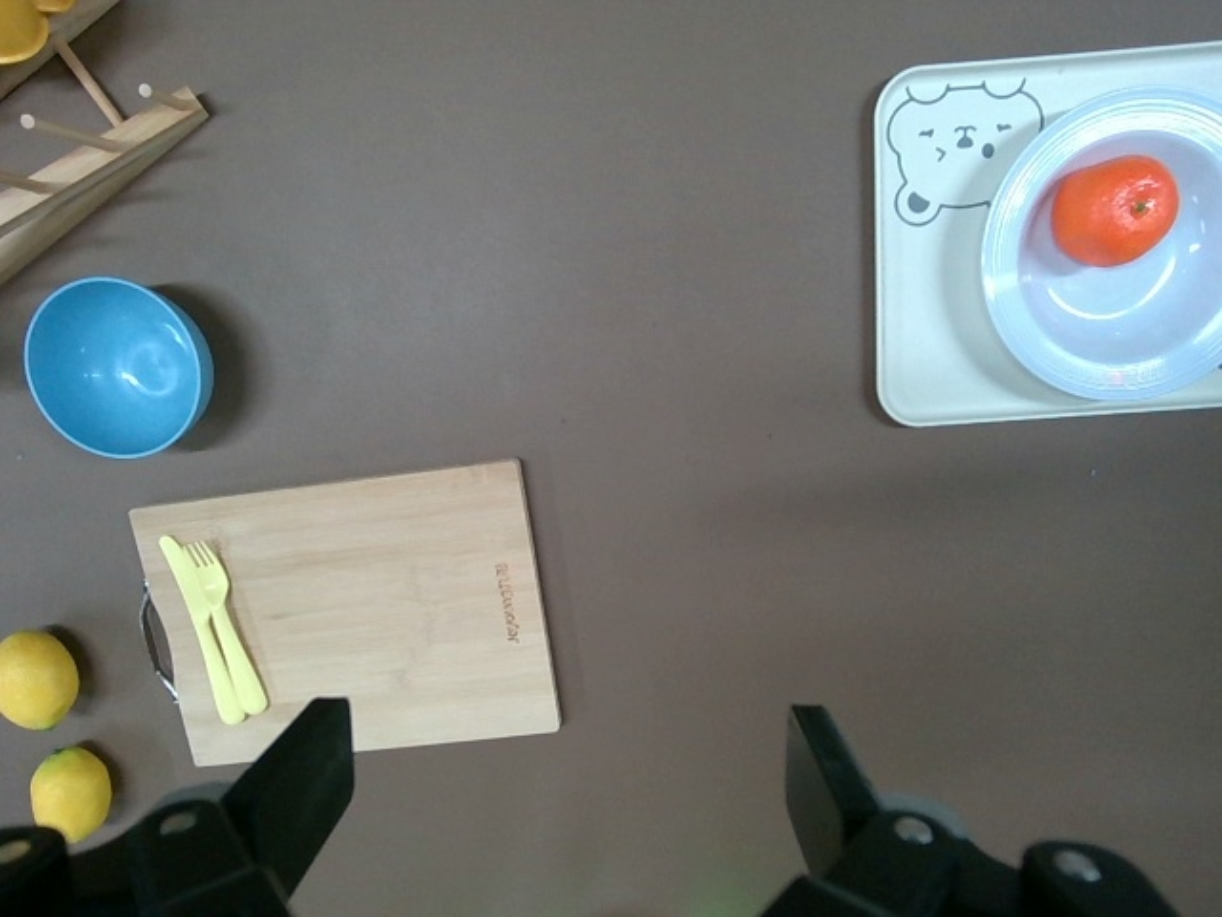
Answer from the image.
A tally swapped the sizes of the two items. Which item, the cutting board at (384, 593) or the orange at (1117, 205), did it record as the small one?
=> the cutting board
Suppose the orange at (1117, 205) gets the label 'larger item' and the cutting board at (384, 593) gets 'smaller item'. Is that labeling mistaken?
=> yes
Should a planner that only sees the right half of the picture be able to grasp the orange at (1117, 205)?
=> yes
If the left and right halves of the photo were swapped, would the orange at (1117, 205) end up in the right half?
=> no
